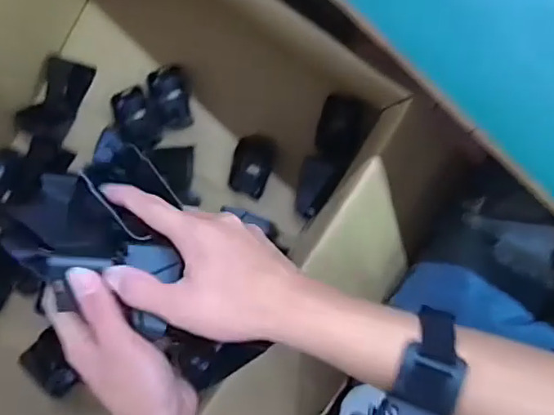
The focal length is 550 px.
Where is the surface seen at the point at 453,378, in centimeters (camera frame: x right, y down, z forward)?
(9.7, 9.4, 30.3)

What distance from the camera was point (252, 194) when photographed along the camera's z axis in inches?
25.01

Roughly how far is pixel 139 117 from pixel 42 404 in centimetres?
41.5

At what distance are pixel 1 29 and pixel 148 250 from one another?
291mm

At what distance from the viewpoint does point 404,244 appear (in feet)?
1.733

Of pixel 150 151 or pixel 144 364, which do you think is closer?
pixel 144 364

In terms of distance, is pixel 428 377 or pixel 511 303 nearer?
pixel 428 377

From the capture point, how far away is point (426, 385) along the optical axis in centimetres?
30.6

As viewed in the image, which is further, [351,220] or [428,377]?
[351,220]

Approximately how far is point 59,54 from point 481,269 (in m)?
0.499

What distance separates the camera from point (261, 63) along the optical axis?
2.067 ft

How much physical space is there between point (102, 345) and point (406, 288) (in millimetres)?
297

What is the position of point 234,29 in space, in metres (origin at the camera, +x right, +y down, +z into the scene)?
(-0.047, -0.199, 0.618)

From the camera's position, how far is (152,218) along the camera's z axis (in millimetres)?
374

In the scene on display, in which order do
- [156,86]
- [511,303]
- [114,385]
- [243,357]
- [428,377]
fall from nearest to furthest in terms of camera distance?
[428,377] < [114,385] < [243,357] < [511,303] < [156,86]

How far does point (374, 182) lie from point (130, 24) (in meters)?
0.358

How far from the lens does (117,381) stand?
1.147 feet

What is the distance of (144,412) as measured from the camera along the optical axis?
35.3cm

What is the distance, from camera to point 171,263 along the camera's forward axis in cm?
36.5

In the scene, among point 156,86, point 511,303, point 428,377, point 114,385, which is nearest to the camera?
point 428,377

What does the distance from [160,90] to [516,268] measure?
41.4cm

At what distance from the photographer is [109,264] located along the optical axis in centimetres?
36.9

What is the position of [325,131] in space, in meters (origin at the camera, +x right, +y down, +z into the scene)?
(0.053, -0.083, 0.599)
